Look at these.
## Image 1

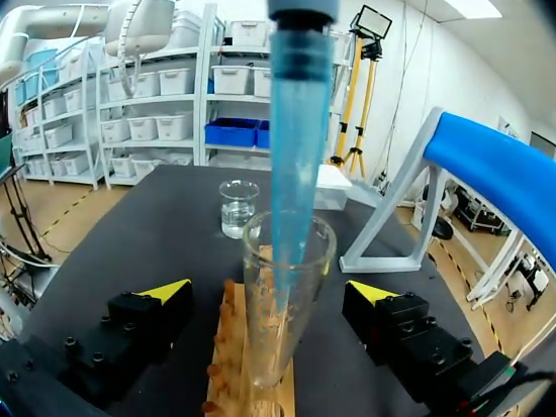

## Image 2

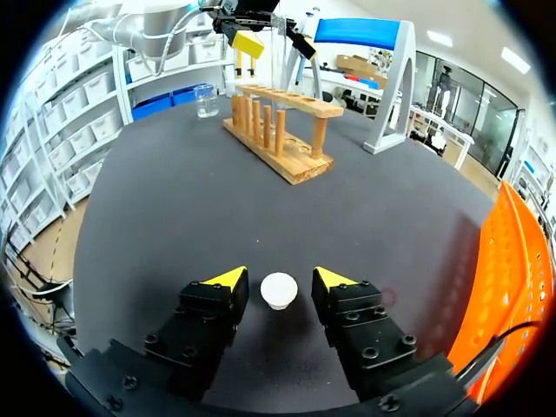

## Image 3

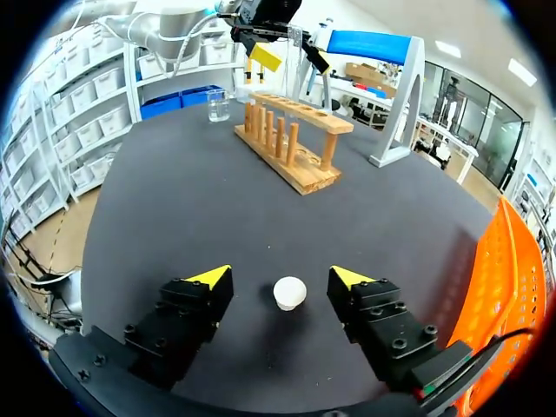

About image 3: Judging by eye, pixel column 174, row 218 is 0.18 m from the camera.
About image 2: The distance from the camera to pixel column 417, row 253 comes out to 0.14 m.
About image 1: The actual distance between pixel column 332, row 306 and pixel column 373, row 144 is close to 2.40 m.
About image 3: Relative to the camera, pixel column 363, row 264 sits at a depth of 0.15 m.
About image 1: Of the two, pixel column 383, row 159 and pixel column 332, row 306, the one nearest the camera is pixel column 332, row 306.
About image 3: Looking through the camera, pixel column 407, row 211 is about 0.21 m away.
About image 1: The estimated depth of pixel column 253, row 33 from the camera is 1.22 m.
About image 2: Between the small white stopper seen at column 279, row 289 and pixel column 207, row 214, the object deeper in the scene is pixel column 207, row 214.
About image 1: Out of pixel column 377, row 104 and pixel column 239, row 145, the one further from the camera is pixel column 377, row 104.
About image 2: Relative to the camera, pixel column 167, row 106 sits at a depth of 1.29 m.
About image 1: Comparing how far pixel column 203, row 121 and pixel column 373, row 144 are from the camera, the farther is pixel column 373, row 144.
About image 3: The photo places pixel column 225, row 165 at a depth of 0.27 m.
